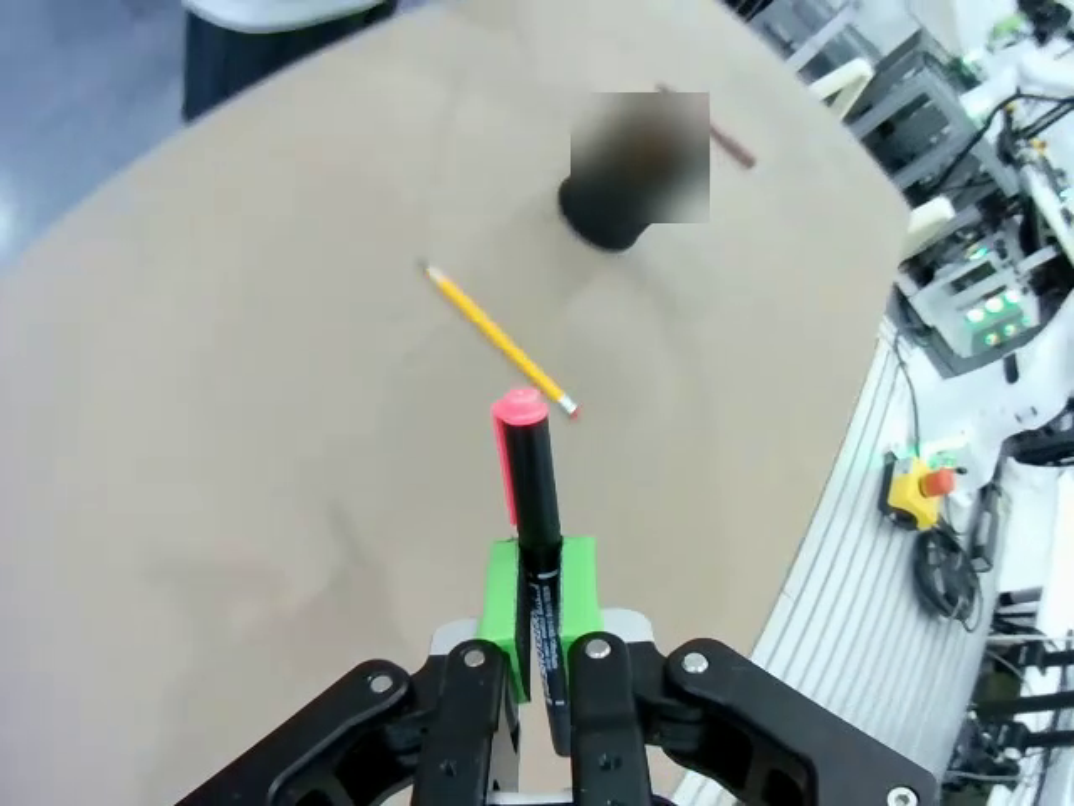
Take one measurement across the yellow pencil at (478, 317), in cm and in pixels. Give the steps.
Physical size ≈ 15.8 cm
Edges: (423, 262), (576, 415)
Size in the image = sqrt((576 - 423)^2 + (415 - 262)^2) = 216 px
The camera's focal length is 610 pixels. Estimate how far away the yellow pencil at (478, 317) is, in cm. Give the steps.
Depth = focal length * physical size / size in the image = 610 * 15.8 / 216 = 44.6 cm
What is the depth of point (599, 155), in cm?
43.9
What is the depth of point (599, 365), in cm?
46.7
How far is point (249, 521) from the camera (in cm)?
33.5
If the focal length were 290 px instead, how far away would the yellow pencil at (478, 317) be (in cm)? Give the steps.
Depth = focal length * physical size / size in the image = 290 * 15.8 / 216 = 21.2 cm
